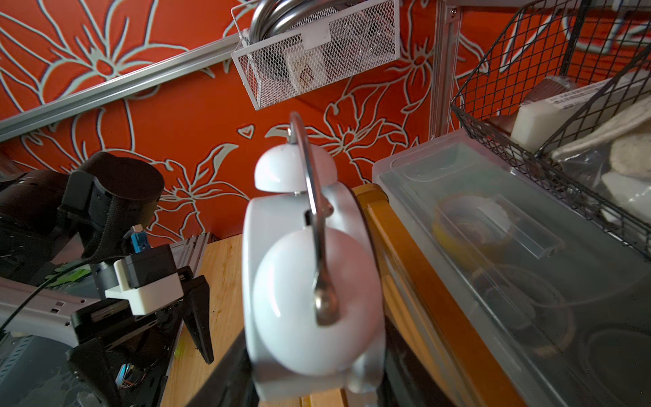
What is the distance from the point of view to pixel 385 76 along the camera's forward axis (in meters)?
0.537

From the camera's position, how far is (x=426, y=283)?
0.527 ft

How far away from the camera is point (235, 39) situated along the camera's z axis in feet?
1.426

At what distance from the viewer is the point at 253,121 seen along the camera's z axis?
1.822 feet

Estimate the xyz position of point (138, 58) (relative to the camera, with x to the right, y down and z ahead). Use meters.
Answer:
(-0.354, -0.257, 0.446)

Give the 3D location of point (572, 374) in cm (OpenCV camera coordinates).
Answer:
(20.4, 13.2, 18.3)

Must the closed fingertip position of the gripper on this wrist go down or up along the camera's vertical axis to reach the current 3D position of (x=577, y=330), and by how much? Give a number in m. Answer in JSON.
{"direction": "down", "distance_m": 0.060}

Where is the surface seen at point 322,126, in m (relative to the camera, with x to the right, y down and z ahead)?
(0.011, -0.173, 0.587)

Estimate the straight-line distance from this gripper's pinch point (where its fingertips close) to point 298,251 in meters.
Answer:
0.048

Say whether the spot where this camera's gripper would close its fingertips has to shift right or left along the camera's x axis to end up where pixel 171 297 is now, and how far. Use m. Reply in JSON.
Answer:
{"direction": "left", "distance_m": 0.131}

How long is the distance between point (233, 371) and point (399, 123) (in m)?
0.640

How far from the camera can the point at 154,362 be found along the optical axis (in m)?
0.464

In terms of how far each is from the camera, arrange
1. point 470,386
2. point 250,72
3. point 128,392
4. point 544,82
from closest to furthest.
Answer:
point 470,386 → point 544,82 → point 250,72 → point 128,392

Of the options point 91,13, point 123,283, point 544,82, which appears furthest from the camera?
point 91,13

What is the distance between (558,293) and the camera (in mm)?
217

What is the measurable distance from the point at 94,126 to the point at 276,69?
464 mm

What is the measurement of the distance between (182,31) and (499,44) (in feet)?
1.867

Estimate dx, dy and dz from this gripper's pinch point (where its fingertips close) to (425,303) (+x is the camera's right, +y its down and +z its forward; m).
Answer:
(0.070, 0.014, 0.056)

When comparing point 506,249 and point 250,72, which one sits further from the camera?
point 250,72

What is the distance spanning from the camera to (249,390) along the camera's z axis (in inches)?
2.78

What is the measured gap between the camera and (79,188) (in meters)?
0.224

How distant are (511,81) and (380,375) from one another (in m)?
0.503

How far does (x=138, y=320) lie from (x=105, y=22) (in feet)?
1.608

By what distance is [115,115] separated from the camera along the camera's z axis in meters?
0.501

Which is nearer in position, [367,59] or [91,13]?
[367,59]

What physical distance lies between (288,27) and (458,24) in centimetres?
36.5

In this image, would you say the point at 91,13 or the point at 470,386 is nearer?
the point at 470,386
